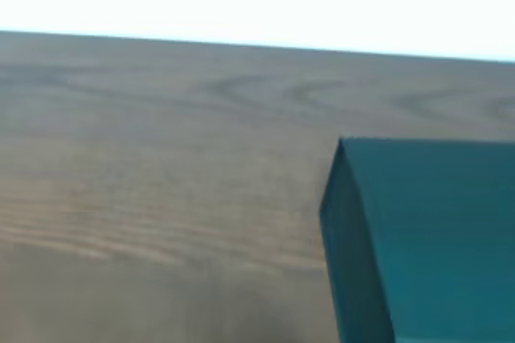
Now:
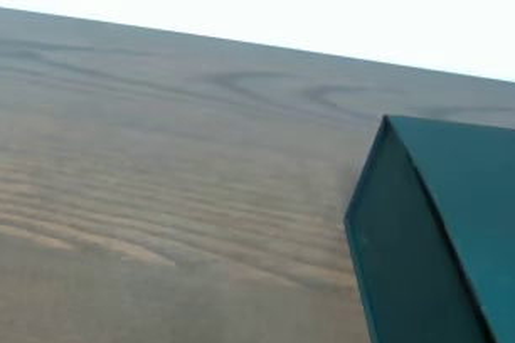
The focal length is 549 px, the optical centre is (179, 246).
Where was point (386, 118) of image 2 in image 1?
[340, 141]
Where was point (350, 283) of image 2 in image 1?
[322, 266]
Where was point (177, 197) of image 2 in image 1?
[185, 205]
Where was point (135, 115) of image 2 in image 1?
[147, 131]
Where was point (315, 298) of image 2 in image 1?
[294, 282]
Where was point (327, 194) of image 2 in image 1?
[306, 191]
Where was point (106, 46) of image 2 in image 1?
[117, 63]
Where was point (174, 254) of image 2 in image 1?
[185, 255]
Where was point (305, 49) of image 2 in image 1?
[291, 45]
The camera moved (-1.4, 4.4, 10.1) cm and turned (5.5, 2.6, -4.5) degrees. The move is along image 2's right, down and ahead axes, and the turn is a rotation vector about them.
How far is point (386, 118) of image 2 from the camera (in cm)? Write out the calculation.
Same point in image 1: (340, 141)
Lens distortion: small
Without the rotation = (340, 141) rotated by (-5.5, -2.6, 4.5) degrees = (317, 207)
Shift in y = 207 − 118 = 89 px
Pixels from centre = 207 − 246 = -39 px
Depth = (focal length × move down − pixels from centre × move ahead) ÷ shift = (549 × 4.4 − (-39) × 10.1) ÷ 89 = (2415.6 − (-393.9)) ÷ 89 = 2809.5 ÷ 89 = 31.6 cm
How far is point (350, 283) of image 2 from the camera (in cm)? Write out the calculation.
Same point in image 1: (322, 266)
Lens distortion: small
Without the rotation = (322, 266) rotated by (-5.5, -2.6, 4.5) degrees = (293, 329)
Shift in x = 293 − 350 = -57 px
Pixels from centre = 293 − 179 = 114 px
Depth = (focal length × move right − pixels from centre × move ahead) ÷ shift = (549 × (-1.4) − 114 × 10.1) ÷ (-57) = (-768.6 − 1151.4) ÷ (-57) = -1920 ÷ (-57) = 33.7 cm
